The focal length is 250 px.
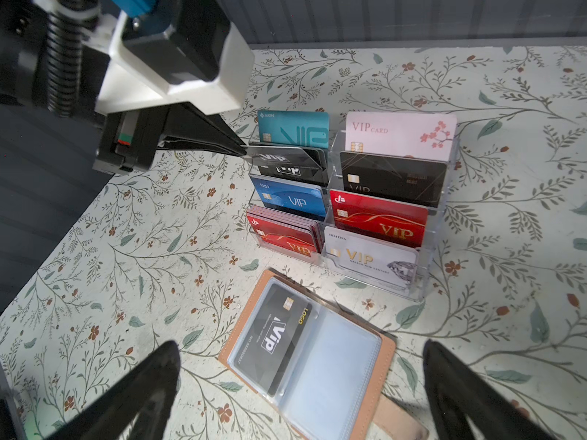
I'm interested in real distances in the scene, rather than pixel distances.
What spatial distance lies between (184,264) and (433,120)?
344mm

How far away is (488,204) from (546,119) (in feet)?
0.385

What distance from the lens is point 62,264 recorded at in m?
0.470

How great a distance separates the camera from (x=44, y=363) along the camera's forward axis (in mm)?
380

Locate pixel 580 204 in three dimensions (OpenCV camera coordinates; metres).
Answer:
(0.263, -0.014, 0.216)

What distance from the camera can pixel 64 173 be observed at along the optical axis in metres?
0.525

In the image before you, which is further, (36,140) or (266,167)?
(36,140)

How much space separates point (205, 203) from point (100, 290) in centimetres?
20.8

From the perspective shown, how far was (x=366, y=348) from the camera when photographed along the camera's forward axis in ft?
0.741

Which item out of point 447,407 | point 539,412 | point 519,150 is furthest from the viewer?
point 519,150

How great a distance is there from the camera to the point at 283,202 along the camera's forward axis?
285mm

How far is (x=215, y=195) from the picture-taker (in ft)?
1.317

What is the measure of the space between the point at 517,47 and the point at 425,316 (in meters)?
0.350

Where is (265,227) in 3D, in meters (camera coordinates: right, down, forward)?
(-0.032, 0.008, 0.284)

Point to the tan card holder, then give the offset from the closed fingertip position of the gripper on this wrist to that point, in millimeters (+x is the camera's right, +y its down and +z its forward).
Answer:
(387,348), offset (83, 61, 128)

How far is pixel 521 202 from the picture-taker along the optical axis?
234mm

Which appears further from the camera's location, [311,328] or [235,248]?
[235,248]

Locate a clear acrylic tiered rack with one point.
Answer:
(433, 213)

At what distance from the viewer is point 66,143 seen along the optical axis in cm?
51.2
